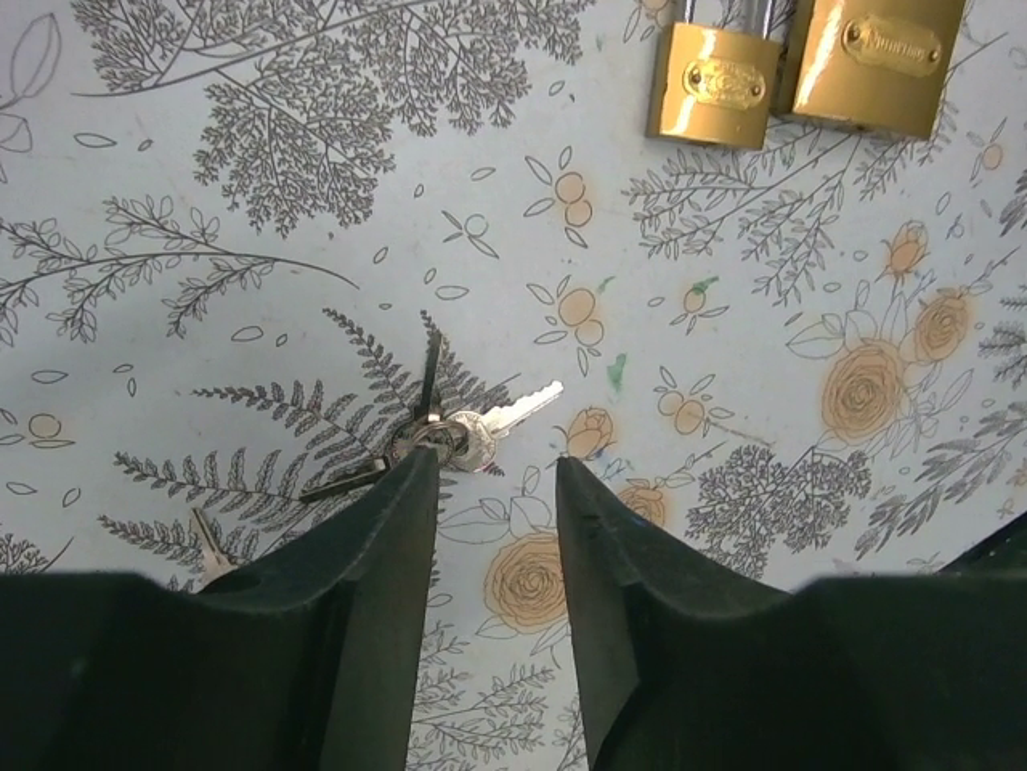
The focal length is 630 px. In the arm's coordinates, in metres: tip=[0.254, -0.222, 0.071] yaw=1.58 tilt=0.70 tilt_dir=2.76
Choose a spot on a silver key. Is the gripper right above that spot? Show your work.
Silver key: at (490, 426)
Going straight down, the gripper lands at: (445, 410)
Gap right in the image: about 0.015 m
Gap up in the image: about -0.006 m
Image right, in the arm's axes = (cos(yaw), sin(yaw)) = (cos(1.58), sin(1.58)) = (-0.009, 1.000)
Image up, in the arm's axes = (-sin(yaw), cos(yaw)) = (-1.000, -0.009)
Move = gap right * image right + gap up * image up = 0.015 * (-0.009, 1.000) + (-0.006) * (-1.000, -0.009) = (0.006, 0.015) m
New position = tip + move = (0.254, -0.222) + (0.006, 0.015) = (0.260, -0.207) m
Length of the move = sqrt(0.006^2 + 0.015^2) = 0.016 m
Lined up (within 0.02 m)? 0.016 < 0.02, so yes
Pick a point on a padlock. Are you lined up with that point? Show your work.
Padlock: at (714, 73)
Going straight down, the gripper lands at: (445, 410)
Gap right in the image: about 0.078 m
Gap up in the image: about 0.100 m
Image right, in the arm's axes = (cos(yaw), sin(yaw)) = (cos(1.58), sin(1.58)) = (-0.009, 1.000)
Image up, in the arm's axes = (-sin(yaw), cos(yaw)) = (-1.000, -0.009)
Move = gap right * image right + gap up * image up = 0.078 * (-0.009, 1.000) + 0.100 * (-1.000, -0.009) = (-0.101, 0.077) m
New position = tip + move = (0.254, -0.222) + (-0.101, 0.077) = (0.153, -0.145) m
Length of the move = sqrt((-0.101)^2 + 0.077^2) = 0.127 m
Lined up (within 0.02 m)? 0.127 >= 0.02, so no
